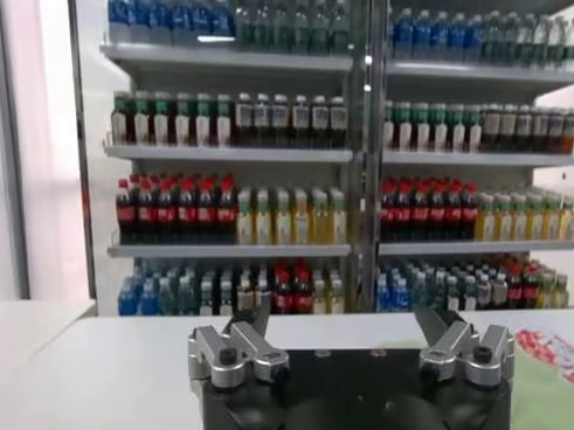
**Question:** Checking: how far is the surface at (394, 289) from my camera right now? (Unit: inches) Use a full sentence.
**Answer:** Measured from the camera, the surface at (394, 289) is 59.6 inches away.

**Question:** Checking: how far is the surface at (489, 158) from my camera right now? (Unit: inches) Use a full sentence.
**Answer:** Measured from the camera, the surface at (489, 158) is 56.8 inches away.

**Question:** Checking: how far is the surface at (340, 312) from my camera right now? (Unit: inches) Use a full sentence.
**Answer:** Measured from the camera, the surface at (340, 312) is 58.7 inches away.

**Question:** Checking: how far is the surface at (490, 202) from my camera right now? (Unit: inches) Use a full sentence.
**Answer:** Measured from the camera, the surface at (490, 202) is 58.3 inches away.

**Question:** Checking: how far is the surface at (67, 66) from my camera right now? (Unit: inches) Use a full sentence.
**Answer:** Measured from the camera, the surface at (67, 66) is 80.8 inches away.

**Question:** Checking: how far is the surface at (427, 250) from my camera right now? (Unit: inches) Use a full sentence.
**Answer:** Measured from the camera, the surface at (427, 250) is 57.5 inches away.

